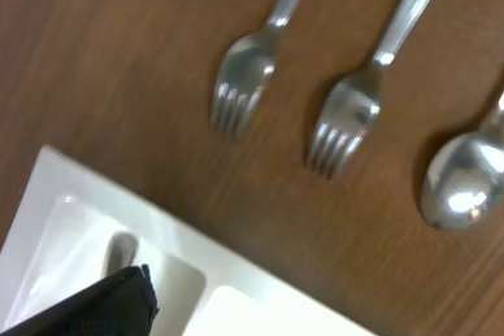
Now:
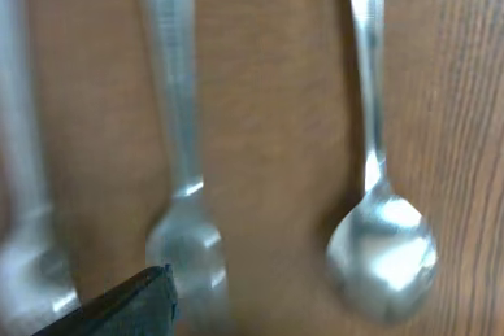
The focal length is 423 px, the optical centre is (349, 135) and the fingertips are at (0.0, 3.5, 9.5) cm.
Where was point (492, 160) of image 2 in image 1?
out of view
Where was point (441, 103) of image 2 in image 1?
out of view
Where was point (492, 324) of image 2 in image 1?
out of view
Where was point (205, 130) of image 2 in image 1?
[409, 40]
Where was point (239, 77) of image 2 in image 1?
[449, 21]
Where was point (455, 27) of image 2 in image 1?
out of view
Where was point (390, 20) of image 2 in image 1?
out of view
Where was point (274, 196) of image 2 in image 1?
[423, 103]
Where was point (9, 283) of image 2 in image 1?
[230, 57]
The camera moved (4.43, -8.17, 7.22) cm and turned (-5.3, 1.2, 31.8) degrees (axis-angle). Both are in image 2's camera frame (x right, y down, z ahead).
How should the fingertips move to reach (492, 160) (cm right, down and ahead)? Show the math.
Same point in image 1: out of view, so can't triangulate
Depth ≈ 16.0 cm
Right of the camera = (x - centre x) · depth / focal length = (492 - 349) · 16.0 / 423 = 5.4 cm
Down from the camera = (y - centre y) · depth / focal length = (160 - 135) · 16.0 / 423 = 0.9 cm
Offset = (right, down, depth) - fingertips = (5.4, 0.9, 16.0) - (0.0, 3.5, 9.5) = (5.4, -2.6, 6.5) cm
Between the fingers? no
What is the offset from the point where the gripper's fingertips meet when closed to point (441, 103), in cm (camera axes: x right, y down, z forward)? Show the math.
Same point in image 1: out of view, so can't triangulate
Depth ≈ 15.6 cm
Right of the camera = (x - centre x) · depth / focal length = (441 - 349) · 15.6 / 423 = 3.4 cm
Down from the camera = (y - centre y) · depth / focal length = (103 - 135) · 15.6 / 423 = -1.2 cm
Offset = (right, down, depth) - fingertips = (3.4, -1.2, 15.6) - (0.0, 3.5, 9.5) = (3.4, -4.7, 6.1) cm
Between the fingers? no
